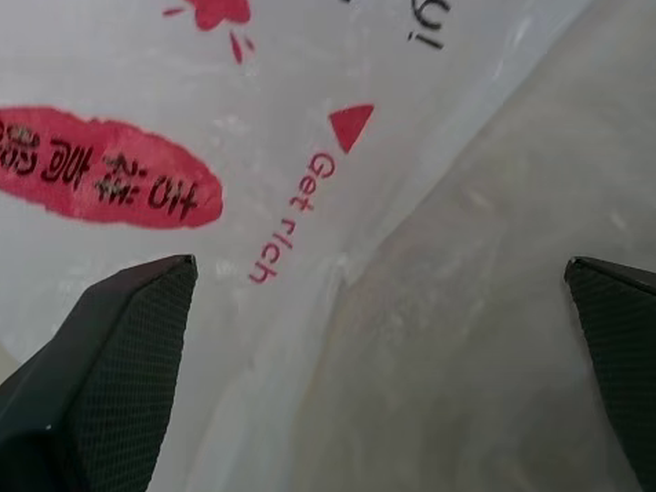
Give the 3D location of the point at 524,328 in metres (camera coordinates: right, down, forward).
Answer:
(0.037, 0.016, 0.103)

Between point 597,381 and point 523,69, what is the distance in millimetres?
57

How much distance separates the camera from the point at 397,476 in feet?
0.350

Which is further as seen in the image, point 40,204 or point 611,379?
point 40,204

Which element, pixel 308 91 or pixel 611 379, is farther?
pixel 308 91

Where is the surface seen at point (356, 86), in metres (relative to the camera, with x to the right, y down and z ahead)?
(0.006, -0.035, 0.118)

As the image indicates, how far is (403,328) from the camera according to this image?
0.360 ft

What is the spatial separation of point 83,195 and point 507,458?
124 millimetres

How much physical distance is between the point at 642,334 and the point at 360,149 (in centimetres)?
6.6

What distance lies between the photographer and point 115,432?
0.225ft

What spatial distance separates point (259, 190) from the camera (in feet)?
0.436

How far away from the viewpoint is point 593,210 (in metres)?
0.100

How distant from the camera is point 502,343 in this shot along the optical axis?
0.342 ft

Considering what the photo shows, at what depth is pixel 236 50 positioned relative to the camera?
12.7 centimetres

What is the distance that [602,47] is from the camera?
0.099 meters

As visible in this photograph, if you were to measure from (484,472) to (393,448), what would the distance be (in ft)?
0.057

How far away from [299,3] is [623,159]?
0.240 ft

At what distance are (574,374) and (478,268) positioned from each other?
0.026 meters

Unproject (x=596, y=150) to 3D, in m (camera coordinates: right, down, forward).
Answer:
(0.049, -0.018, 0.100)

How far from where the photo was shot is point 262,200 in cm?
13.3
